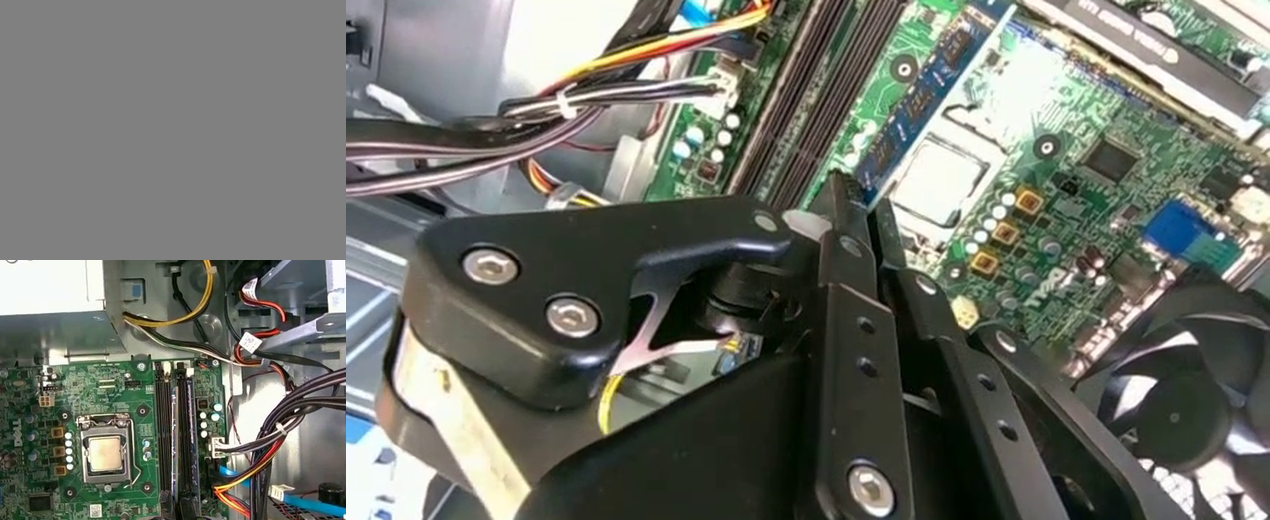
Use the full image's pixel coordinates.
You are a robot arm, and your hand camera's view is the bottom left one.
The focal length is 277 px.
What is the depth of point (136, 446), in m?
0.271
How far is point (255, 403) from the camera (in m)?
0.292
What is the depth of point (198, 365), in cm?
26.5
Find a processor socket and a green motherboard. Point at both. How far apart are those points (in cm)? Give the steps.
Processor socket: at (104, 454), depth ≈ 26.4 cm
Green motherboard: at (76, 398), depth ≈ 26.8 cm
Gap in the image plane ≈ 6.0 cm
Depth gap = 26.8 - 26.4 = 0.4 cm
Straight-line distance = √(gap in the image plane² + depth gap²) = √(6.0² + 0.4²) = 6.0 cm
